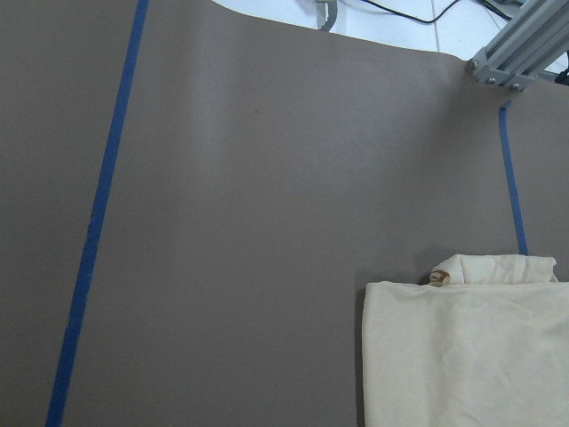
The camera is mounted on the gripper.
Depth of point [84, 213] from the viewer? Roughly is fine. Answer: about 33 cm
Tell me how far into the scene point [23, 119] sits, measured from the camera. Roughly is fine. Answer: about 34 cm
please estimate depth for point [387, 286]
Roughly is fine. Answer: about 36 cm
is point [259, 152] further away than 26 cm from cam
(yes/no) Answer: yes
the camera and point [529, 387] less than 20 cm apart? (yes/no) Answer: no
